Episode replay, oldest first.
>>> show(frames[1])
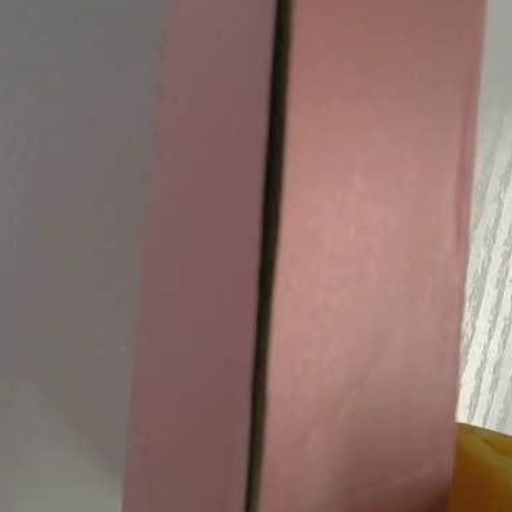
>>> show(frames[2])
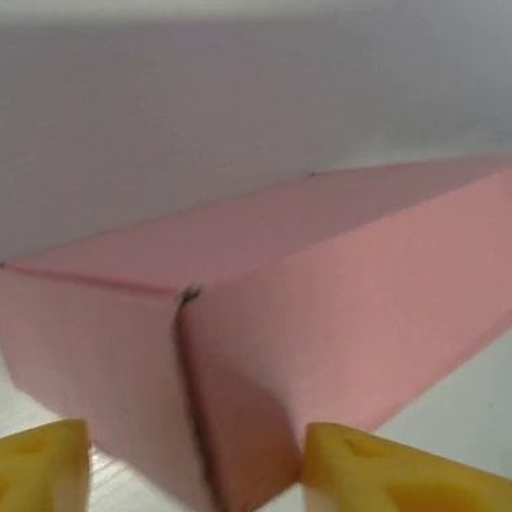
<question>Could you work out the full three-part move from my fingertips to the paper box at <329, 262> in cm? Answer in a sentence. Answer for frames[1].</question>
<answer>Your fingertips get to the paper box at <329, 262> if you move the hand 1.7 centimeters right, 3.9 centimeters up and 0.4 centimeters back.</answer>
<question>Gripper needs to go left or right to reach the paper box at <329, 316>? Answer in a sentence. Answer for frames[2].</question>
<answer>To grasp the paper box at <329, 316>, the jaws have to slide right.</answer>
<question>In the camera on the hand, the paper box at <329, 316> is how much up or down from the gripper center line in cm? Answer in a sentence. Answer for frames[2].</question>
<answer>To line the gripper up with the paper box at <329, 316> in its own frame, it must move 1.4 centimeters up.</answer>
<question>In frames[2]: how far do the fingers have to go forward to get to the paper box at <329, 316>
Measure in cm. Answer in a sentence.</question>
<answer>The approach-axis offset between the TCP and the paper box at <329, 316> is 2.0 centimeters.</answer>
